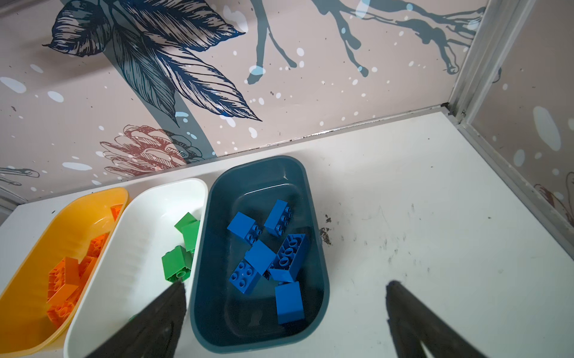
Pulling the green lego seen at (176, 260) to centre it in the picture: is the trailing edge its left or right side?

left

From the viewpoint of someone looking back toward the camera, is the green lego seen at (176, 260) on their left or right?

right

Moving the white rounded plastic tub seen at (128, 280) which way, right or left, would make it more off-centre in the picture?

left

